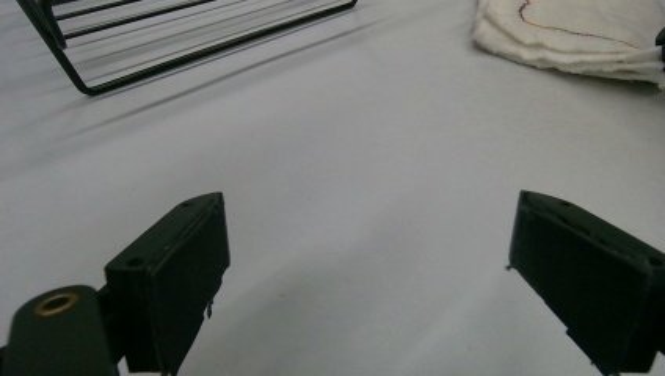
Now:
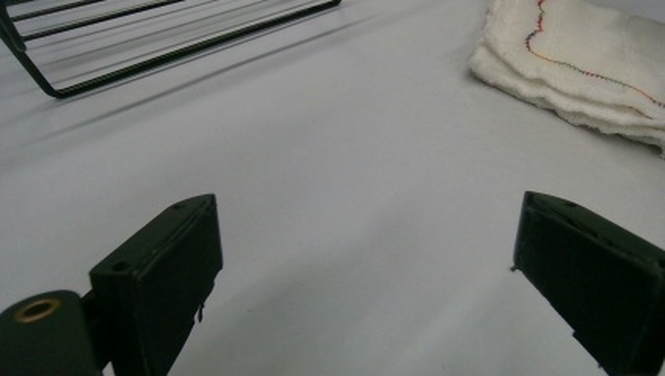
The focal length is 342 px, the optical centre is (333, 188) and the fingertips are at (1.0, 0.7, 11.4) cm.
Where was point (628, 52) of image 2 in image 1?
[606, 15]
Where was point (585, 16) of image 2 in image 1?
out of view
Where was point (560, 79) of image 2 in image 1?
[556, 40]
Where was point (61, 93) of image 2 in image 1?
[94, 90]
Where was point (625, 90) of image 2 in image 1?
[614, 43]
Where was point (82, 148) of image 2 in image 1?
[113, 142]
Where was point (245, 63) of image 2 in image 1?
[264, 63]
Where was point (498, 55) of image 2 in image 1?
[498, 26]
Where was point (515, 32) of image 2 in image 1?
[508, 5]
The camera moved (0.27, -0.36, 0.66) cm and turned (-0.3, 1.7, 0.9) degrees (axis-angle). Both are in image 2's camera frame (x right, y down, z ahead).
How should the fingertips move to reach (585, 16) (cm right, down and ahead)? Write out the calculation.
In image 1: out of view, so can't triangulate
Depth ~ 25.4 cm
Right of the camera ~ 19.0 cm
Down from the camera ~ -12.9 cm
From the fingertips = (right, down, depth) - fingertips = (19.0, -12.9, 25.4) - (1.0, 0.7, 11.4) = (18.0, -13.6, 14.0) cm
Between the fingers? no
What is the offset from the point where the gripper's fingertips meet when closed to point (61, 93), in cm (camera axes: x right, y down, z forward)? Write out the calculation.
In image 1: (94, 90)
Lens distortion: small
With the camera's turn undone = (94, 90) rotated by (0.3, -1.7, -0.9) degrees = (77, 90)
Shift in x = 77 - 61 = 16 px
Pixels from centre = 77 - 333 = -256 px
Depth = (focal length * move right - pixels from centre * move ahead) / shift = (342 * 0.27 - (-256) * 0.66) / 16 = (92.34 - (-168.96)) / 16 = 261.3 / 16 = 16.3 cm
Right of the camera ~ -13.1 cm
Down from the camera ~ -4.6 cm
From the fingertips = (right, down, depth) - fingertips = (-13.1, -4.6, 16.3) - (1.0, 0.7, 11.4) = (-14.1, -5.3, 4.9) cm
Between the fingers? no
